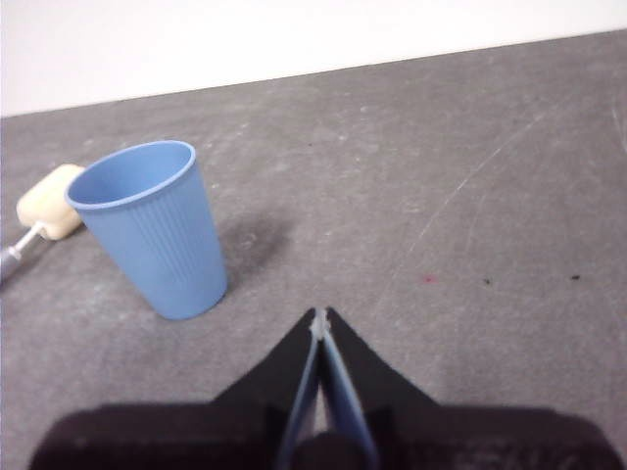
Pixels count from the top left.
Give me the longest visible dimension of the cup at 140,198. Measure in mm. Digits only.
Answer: 120
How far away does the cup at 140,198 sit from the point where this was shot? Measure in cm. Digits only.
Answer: 24.4
